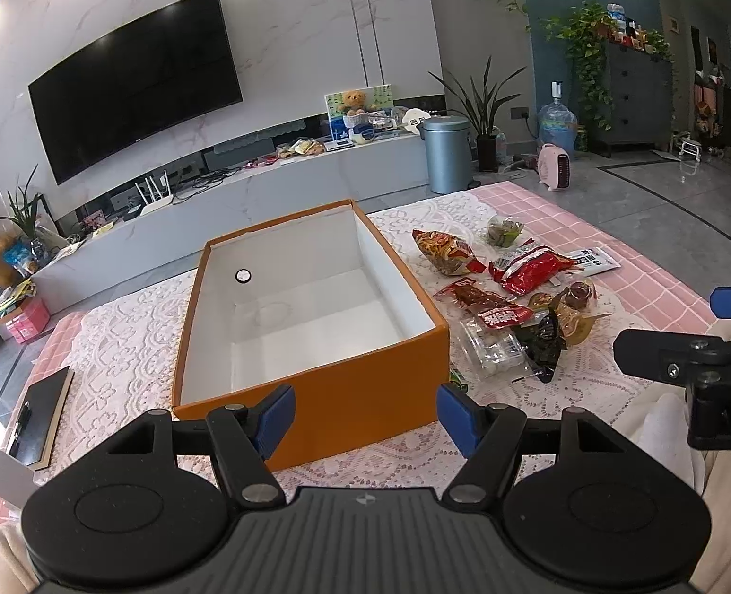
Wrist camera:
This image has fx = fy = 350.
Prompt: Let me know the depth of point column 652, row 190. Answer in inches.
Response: 63.7 inches, roughly.

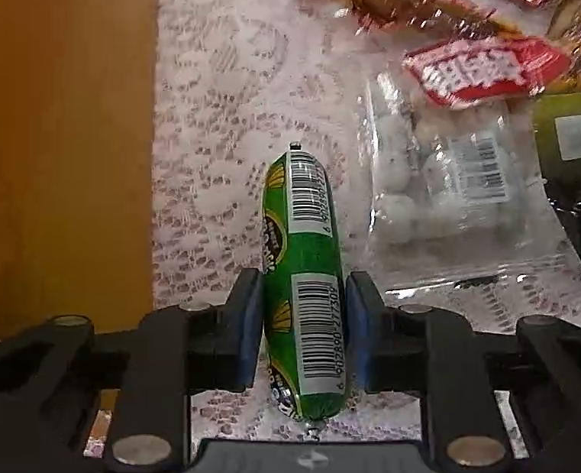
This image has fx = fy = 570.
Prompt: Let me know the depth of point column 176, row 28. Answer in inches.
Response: 10.8 inches, roughly.

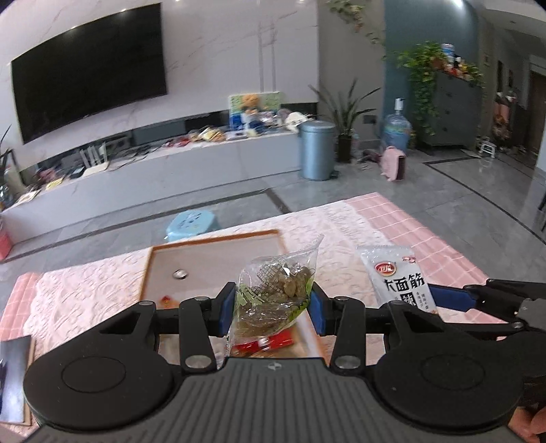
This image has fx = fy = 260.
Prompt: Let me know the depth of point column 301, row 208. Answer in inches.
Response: 57.7 inches, roughly.

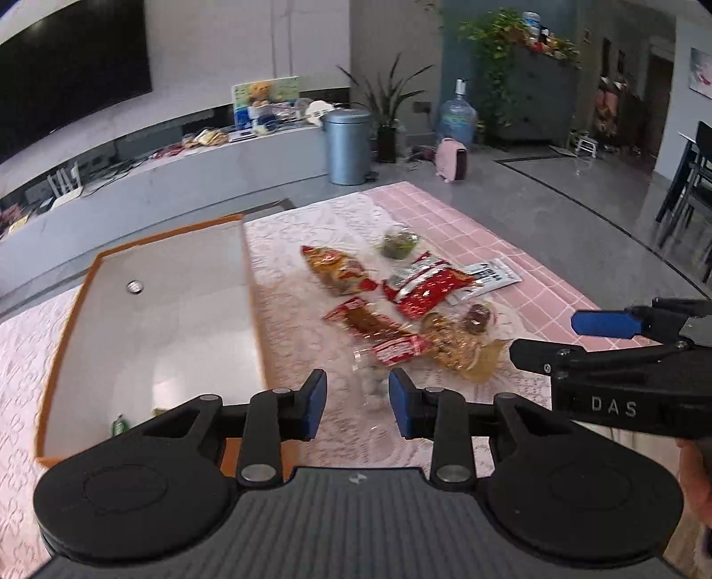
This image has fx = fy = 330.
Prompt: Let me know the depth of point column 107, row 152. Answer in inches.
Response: 50.8 inches, roughly.

